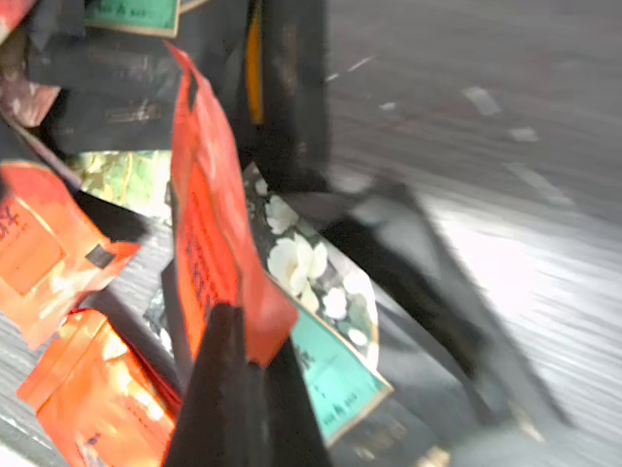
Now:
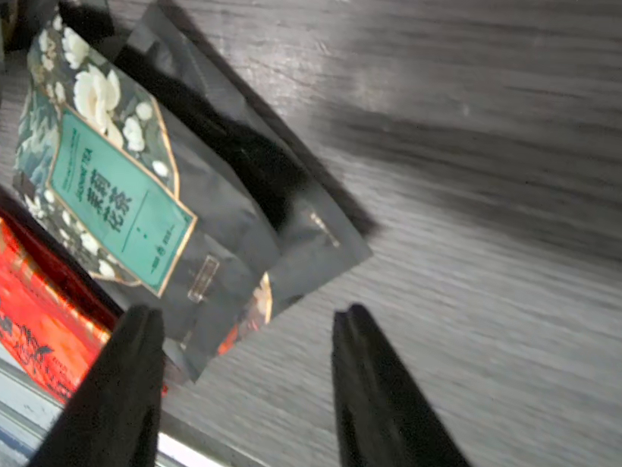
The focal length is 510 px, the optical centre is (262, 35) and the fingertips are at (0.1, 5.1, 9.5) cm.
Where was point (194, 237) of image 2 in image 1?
[384, 403]
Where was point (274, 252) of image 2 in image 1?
[469, 427]
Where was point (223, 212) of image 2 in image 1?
[424, 385]
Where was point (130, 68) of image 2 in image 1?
[343, 241]
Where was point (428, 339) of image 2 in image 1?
out of view
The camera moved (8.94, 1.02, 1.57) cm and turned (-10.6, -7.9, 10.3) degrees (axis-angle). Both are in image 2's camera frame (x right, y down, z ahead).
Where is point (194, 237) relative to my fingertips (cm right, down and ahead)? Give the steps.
In image 1: (384, 403)
Lens distortion: small
Without the rotation = (384, 403) rotated by (10.6, 7.9, -10.3) degrees = (498, 258)
Disparity in x = 498 - 194 = 304 px
Pixels from centre = 498 - 262 = 236 px
Depth = (focal length * move right - pixels from centre * move ahead) / disparity = (510 * 8.94 - 236 * 1.57) / 304 = (4559.4 - 370.52) / 304 = 4188.88 / 304 = 13.8 cm
Right of the camera ≈ -1.8 cm
Down from the camera ≈ 5.1 cm
From the fingertips = (right, down, depth) - fingertips = (-1.8, 5.1, 13.8) - (0.1, 5.1, 9.5) = (-1.9, 0.0, 4.3) cm
If I closed now, would that point be between the fingertips? no
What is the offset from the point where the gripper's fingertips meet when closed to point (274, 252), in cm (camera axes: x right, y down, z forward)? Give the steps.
In image 1: (469, 427)
Lens distortion: small
Without the rotation = (469, 427) rotated by (10.6, 7.9, -10.3) degrees = (585, 271)
Disparity in x = 585 - 274 = 311 px
Pixels from centre = 585 - 262 = 323 px
Depth = (focal length * move right - pixels from centre * move ahead) / disparity = (510 * 8.94 - 323 * 1.57) / 311 = (4559.4 - 507.11) / 311 = 4052.29 / 311 = 13.0 cm
Right of the camera ≈ 0.3 cm
Down from the camera ≈ 5.1 cm
From the fingertips = (right, down, depth) - fingertips = (0.3, 5.1, 13.0) - (0.1, 5.1, 9.5) = (0.2, 0.0, 3.5) cm
If I closed now, would that point be between the fingertips? no
